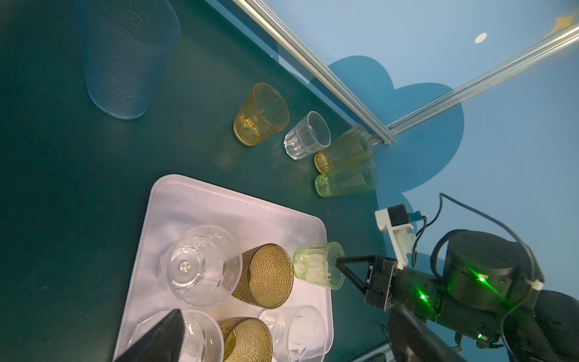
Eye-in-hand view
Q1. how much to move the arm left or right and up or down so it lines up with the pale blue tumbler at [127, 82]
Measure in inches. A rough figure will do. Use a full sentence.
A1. To center the pale blue tumbler at [127, 82] on the tool axis, the gripper moves 7 inches to the left and 4 inches up.

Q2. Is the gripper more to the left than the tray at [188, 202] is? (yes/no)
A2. No.

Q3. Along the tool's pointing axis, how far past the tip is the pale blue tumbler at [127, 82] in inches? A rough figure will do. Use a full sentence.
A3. The axial distance from the jaws to the pale blue tumbler at [127, 82] is 8 inches.

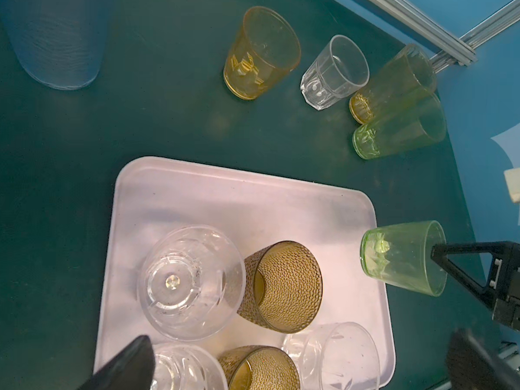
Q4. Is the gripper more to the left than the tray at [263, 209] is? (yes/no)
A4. No.

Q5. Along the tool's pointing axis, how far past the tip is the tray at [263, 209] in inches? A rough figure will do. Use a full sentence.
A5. The axial distance from the jaws to the tray at [263, 209] is 10 inches.

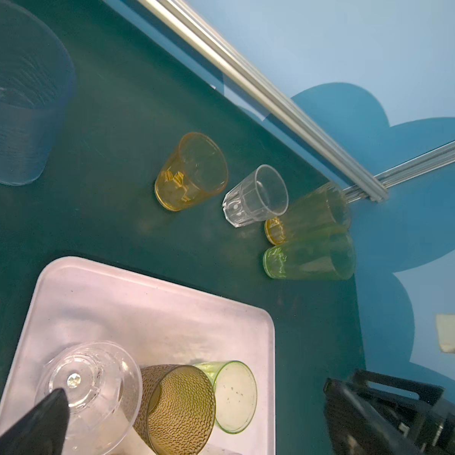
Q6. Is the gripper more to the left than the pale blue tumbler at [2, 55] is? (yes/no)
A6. No.

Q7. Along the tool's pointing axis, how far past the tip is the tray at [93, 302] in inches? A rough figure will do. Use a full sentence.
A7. The axial distance from the jaws to the tray at [93, 302] is 7 inches.

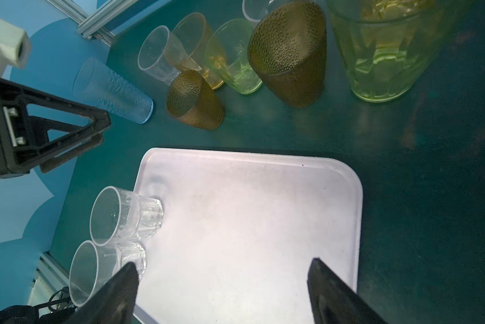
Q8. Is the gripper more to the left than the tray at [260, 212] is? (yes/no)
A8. Yes.

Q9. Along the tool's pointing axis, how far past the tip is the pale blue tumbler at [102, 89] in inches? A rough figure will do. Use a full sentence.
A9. The axial distance from the jaws to the pale blue tumbler at [102, 89] is 13 inches.

